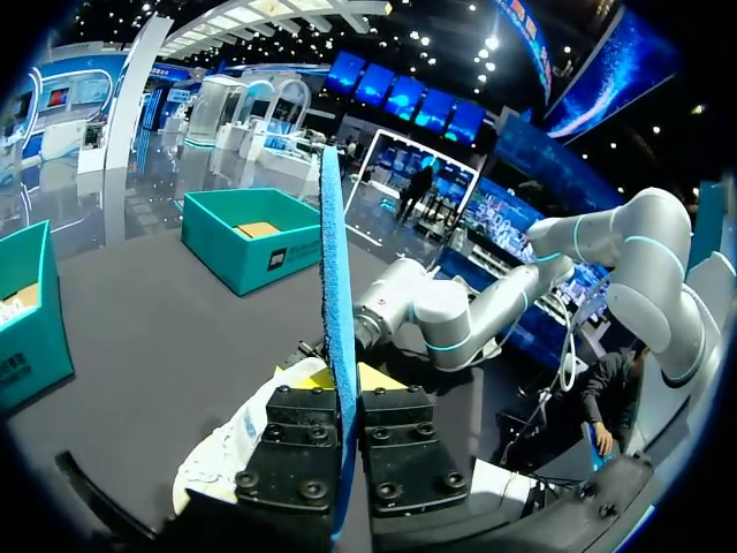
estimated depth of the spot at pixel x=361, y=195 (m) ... 5.4
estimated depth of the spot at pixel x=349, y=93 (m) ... 5.2
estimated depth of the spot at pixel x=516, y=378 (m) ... 1.9
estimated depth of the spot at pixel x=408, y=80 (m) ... 4.6
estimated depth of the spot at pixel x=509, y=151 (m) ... 1.7
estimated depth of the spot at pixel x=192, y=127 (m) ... 3.8
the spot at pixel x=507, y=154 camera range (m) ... 1.8
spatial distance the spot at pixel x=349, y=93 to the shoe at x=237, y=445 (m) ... 7.0
